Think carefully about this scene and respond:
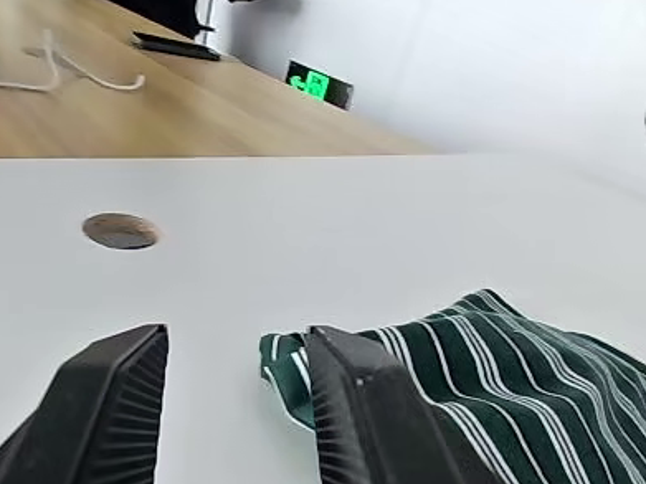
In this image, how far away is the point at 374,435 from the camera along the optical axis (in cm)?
6.0

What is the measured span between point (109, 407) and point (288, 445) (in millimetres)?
158

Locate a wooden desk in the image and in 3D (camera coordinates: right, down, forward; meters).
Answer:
(65, 114), at (-0.261, -0.129, 0.499)

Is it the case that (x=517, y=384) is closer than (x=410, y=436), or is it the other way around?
(x=410, y=436)

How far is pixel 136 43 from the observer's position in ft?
2.85

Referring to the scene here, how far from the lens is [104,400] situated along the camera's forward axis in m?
0.06

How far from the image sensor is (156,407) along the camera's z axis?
0.08 m

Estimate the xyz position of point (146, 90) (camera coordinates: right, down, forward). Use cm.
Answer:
(-23.2, -19.8, 66.5)

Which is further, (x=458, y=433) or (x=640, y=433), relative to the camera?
(x=640, y=433)

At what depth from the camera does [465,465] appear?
0.06m

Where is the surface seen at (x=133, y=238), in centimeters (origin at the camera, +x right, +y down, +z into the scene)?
(-12.4, -0.3, 31.8)

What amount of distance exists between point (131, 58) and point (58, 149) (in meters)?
0.42

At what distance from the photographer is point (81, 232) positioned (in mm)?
306

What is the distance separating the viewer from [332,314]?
1.016 ft

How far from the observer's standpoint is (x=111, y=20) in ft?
3.37

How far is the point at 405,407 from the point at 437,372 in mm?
187

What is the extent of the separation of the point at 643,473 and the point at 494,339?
86 mm
